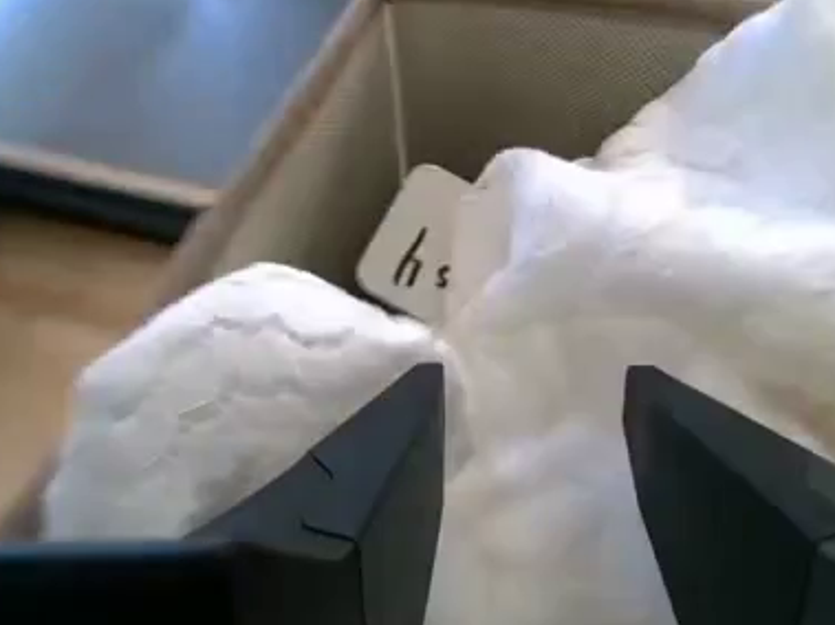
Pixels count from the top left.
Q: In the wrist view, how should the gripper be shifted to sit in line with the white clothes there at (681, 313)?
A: 0.028 m to the right, then 0.002 m up
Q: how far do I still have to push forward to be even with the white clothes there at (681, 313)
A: 0.025 m
